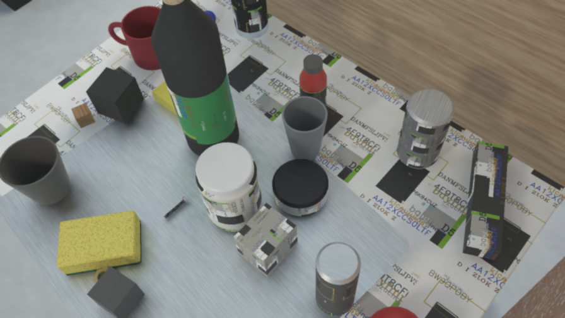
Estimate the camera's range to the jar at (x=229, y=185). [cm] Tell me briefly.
Along the camera's viewing axis, the jar at (x=229, y=185) is 70.2 centimetres out.
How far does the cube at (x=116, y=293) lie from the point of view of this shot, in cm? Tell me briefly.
The cube at (x=116, y=293) has a depth from the camera of 71.2 centimetres.
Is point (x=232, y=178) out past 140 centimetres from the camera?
No
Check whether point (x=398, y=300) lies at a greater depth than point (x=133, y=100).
No
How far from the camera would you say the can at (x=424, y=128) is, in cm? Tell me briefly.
Along the camera's viewing axis, the can at (x=424, y=128) is 75.1 centimetres out.
